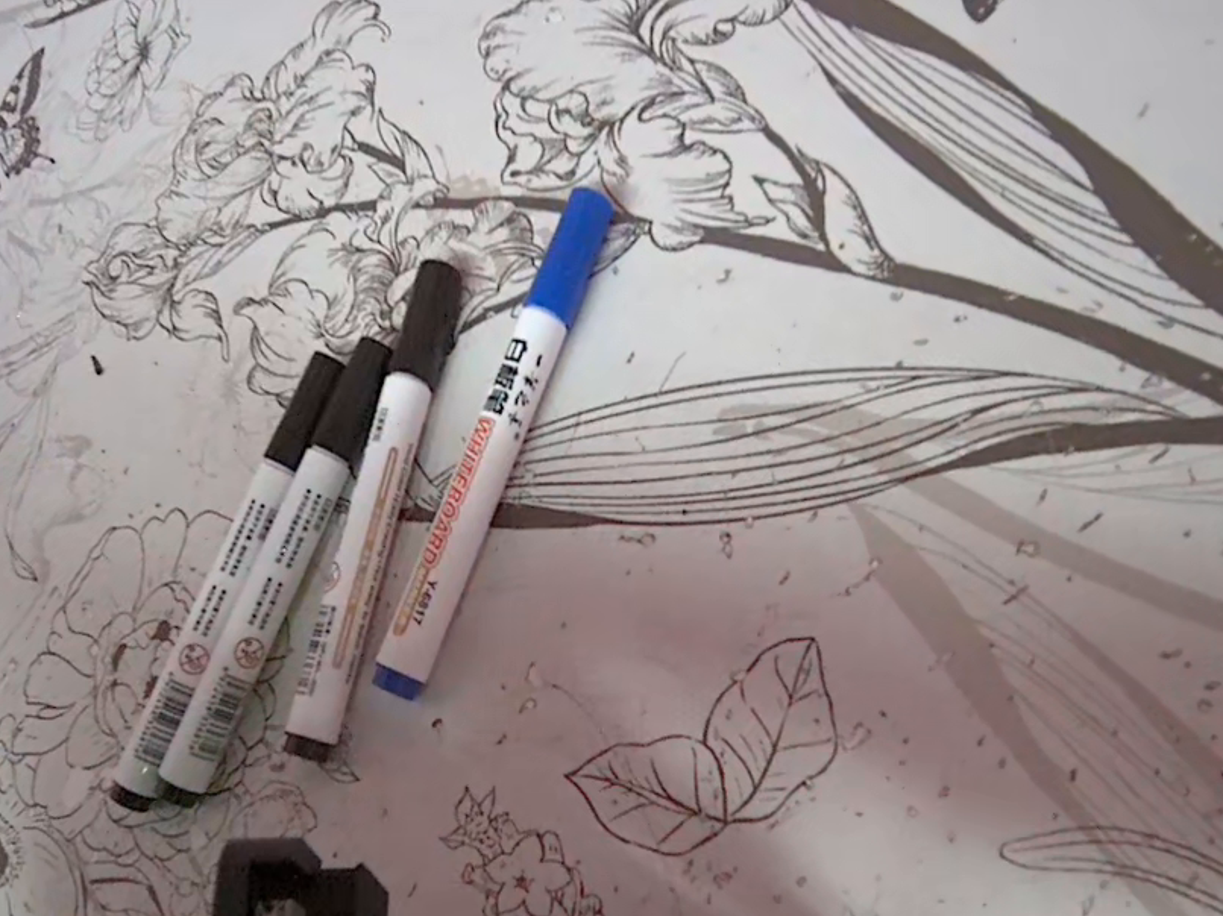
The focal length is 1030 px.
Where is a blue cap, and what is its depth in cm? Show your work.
Position in the image: (575, 250)
Edges: (548, 312), (597, 192)
Apparent span = √((597 − 548)² + (312 − 192)²) = 130 px
Real span ≈ 3.4 cm
Depth = focal length × real span / apparent span = 1030 × 3.4 / 130 = 26.9 cm
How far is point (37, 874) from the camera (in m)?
0.321
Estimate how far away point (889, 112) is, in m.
0.255
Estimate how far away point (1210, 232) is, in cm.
21.5
